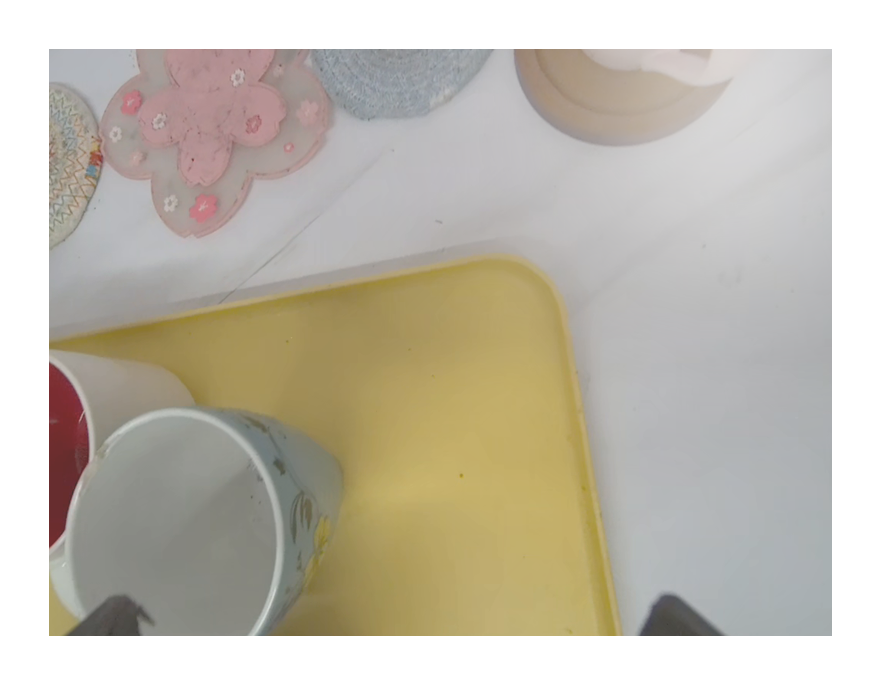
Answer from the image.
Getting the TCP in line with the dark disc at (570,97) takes 9.4 cm to the right and 7.0 cm up.
